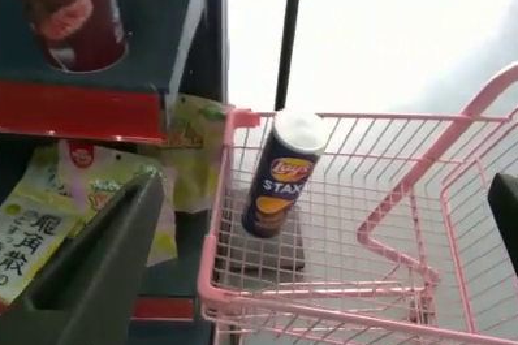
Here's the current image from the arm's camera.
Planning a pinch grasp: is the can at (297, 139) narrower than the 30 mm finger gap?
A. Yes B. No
B
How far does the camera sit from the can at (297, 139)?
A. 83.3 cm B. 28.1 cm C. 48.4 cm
C
